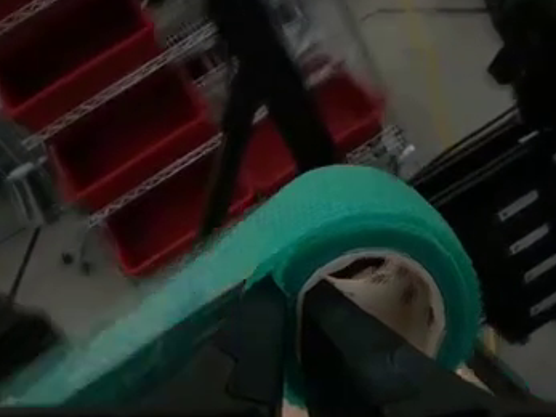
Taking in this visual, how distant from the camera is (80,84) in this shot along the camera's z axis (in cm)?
164.8

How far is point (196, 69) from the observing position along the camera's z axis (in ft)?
6.00

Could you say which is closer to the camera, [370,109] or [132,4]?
[132,4]

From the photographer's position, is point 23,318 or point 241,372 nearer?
point 241,372

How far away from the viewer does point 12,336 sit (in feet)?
1.53

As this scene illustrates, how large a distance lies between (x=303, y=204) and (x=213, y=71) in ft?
6.18

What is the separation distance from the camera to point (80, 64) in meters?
1.69

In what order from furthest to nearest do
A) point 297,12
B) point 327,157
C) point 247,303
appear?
point 297,12 → point 327,157 → point 247,303

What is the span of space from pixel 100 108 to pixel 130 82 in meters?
0.14

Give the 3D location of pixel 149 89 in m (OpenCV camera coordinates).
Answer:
(-0.458, -0.424, 1.820)

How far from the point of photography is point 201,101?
1.82m

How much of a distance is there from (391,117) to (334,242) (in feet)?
6.60

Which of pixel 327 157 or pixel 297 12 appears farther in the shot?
pixel 297 12

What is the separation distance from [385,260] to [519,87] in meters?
0.52

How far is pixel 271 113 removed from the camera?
453mm

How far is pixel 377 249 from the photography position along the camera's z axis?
0.10m

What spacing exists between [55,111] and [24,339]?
53.47 inches

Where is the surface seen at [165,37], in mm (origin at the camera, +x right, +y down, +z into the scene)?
(-374, -566, 1702)

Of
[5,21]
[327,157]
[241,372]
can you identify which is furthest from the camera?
[5,21]

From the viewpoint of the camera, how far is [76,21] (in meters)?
1.70

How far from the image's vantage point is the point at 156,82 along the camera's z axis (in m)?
1.81

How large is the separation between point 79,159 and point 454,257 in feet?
6.19

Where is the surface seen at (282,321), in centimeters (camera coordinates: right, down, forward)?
(0.1, 1.8, 8.4)
